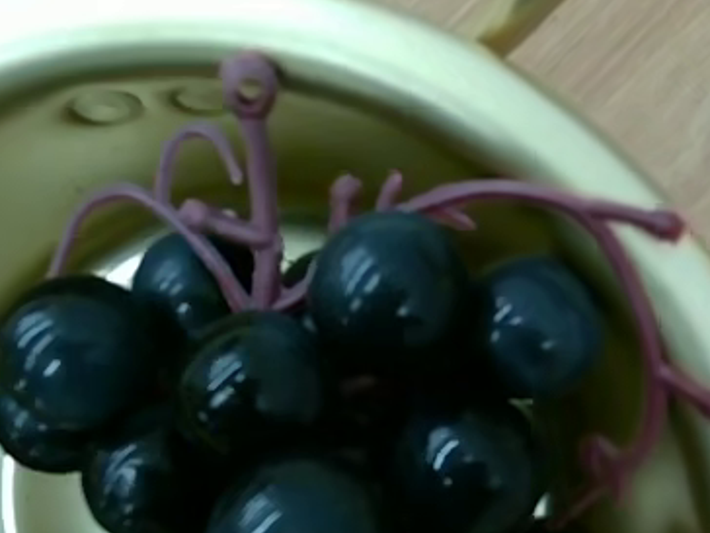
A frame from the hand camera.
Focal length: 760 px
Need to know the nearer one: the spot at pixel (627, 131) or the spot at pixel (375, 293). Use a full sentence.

When the spot at pixel (627, 131) and the spot at pixel (375, 293) are compared by distance to the camera, the closer is the spot at pixel (375, 293).

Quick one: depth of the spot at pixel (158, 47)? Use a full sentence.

Seen from the camera, the spot at pixel (158, 47) lies at a depth of 9.4 cm.

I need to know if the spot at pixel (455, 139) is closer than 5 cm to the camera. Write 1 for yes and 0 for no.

0

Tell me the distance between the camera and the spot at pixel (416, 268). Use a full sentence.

The camera is separated from the spot at pixel (416, 268) by 8.8 cm.

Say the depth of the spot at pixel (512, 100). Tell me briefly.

The spot at pixel (512, 100) sits 8.9 cm from the camera.

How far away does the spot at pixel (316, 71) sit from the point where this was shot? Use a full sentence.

From the lens, the spot at pixel (316, 71) is about 9.2 cm away.

